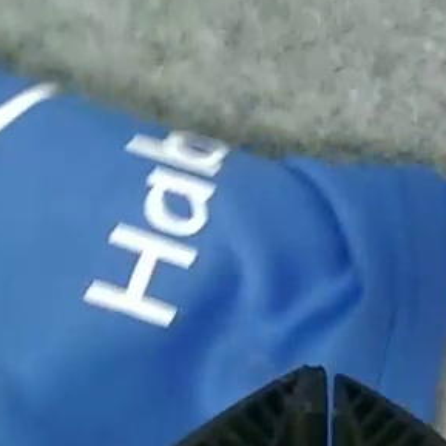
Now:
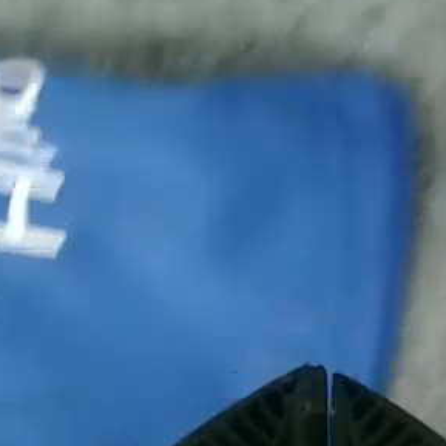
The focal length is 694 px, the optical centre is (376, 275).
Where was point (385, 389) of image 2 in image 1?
out of view
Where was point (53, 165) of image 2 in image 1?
moved
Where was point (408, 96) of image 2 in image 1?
out of view
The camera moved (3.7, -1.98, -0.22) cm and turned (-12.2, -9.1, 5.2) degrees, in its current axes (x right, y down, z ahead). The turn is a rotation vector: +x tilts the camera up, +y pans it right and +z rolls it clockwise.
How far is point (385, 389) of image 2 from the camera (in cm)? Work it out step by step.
Match in image 1: out of view, so can't triangulate
Estimated depth ~ 19.0 cm
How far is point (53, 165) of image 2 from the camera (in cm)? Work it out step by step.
Match in image 1: it moved, so can't triangulate
Estimated depth ~ 16.3 cm
